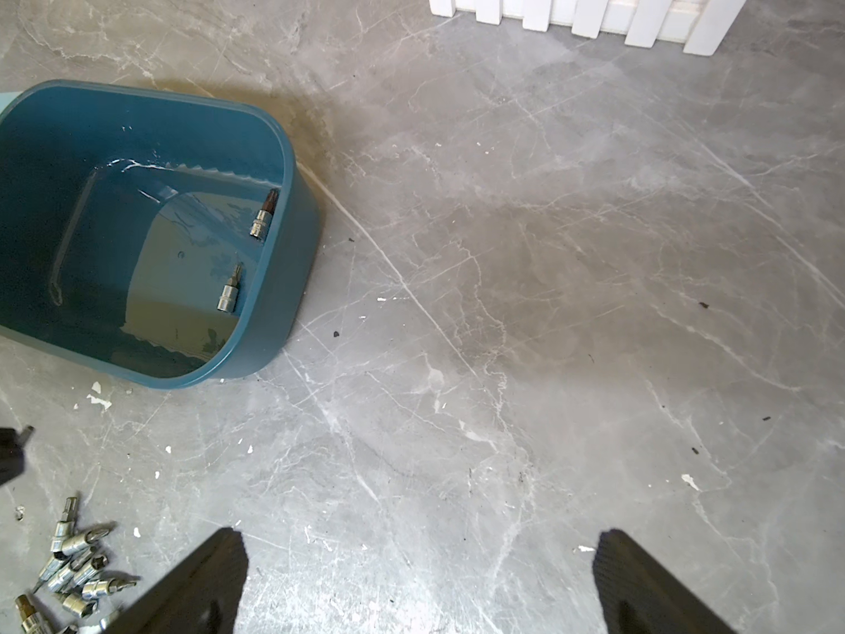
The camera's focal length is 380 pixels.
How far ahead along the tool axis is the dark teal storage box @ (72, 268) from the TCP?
0.238 metres

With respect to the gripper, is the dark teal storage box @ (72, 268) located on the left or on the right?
left

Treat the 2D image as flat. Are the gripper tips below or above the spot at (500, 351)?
below

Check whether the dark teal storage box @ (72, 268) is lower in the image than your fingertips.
no

